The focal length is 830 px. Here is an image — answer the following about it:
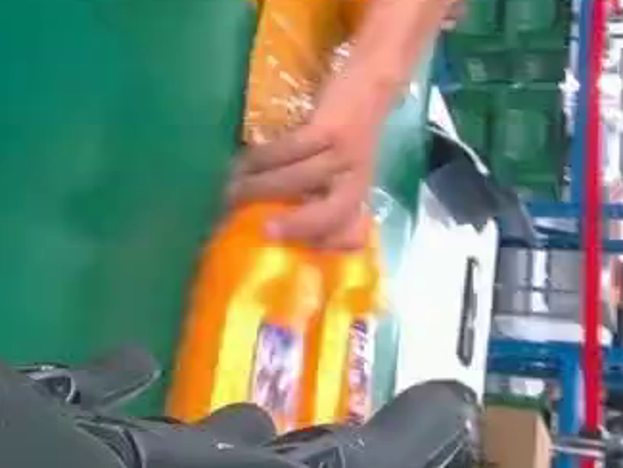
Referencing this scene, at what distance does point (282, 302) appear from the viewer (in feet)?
1.586

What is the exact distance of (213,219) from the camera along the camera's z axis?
0.531 meters

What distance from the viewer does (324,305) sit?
23.02 inches

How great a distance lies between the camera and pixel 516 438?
1203 millimetres

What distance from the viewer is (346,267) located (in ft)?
1.963

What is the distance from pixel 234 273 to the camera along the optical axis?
47.0cm
